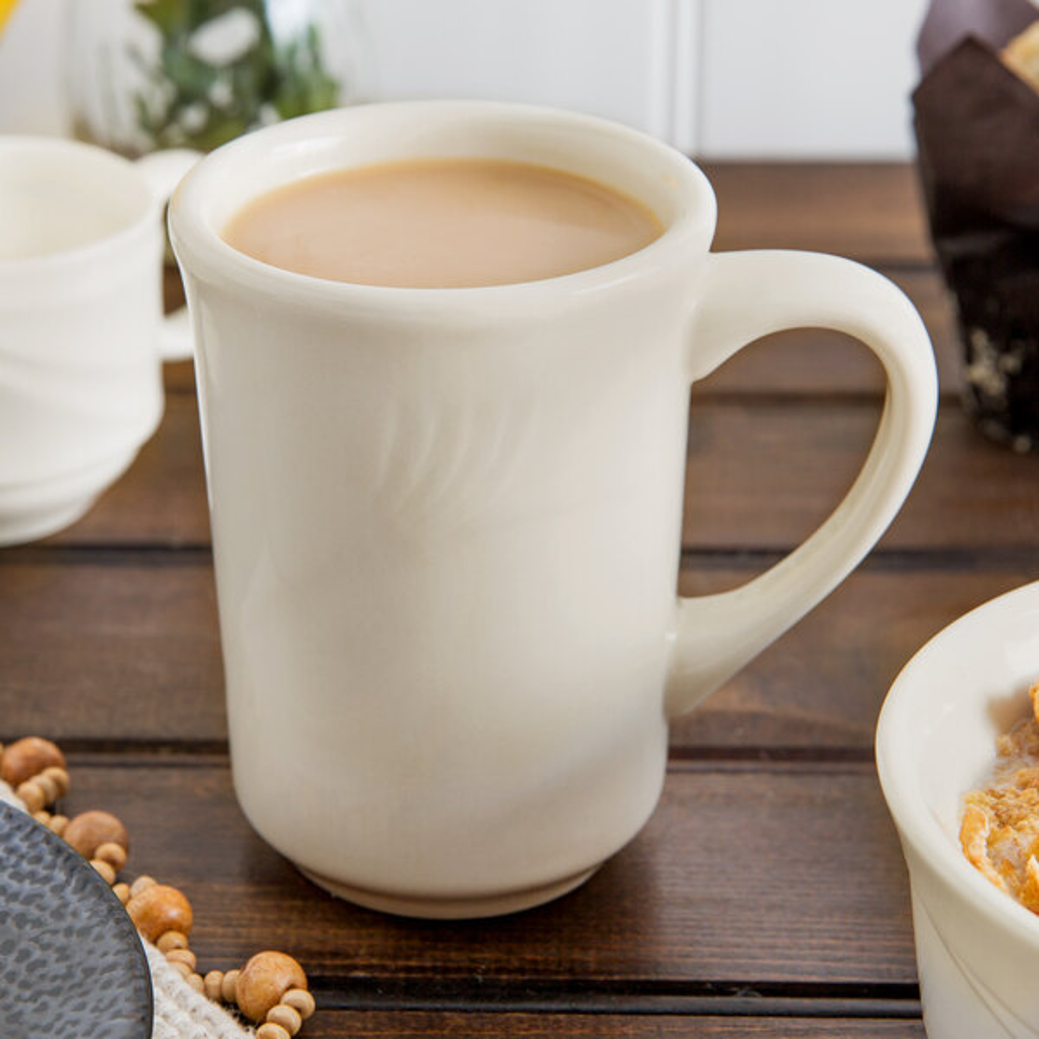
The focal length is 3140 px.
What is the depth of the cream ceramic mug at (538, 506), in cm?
47.8
